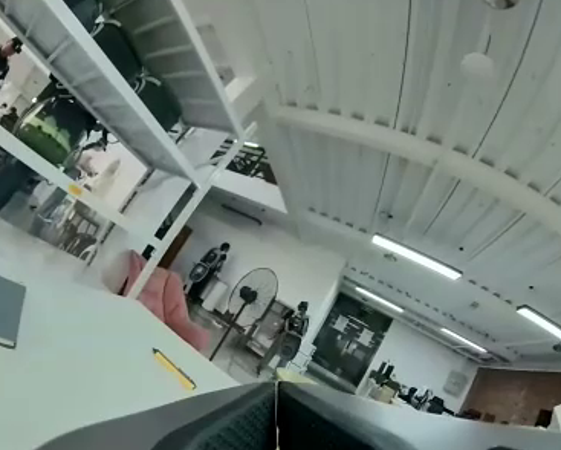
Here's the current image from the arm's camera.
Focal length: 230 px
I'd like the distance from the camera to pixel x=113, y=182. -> Around 3.95 metres
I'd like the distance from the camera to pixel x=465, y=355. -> Around 4.37 metres
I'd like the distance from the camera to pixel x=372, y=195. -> Around 3.24 metres
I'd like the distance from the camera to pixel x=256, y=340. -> Around 4.91 metres
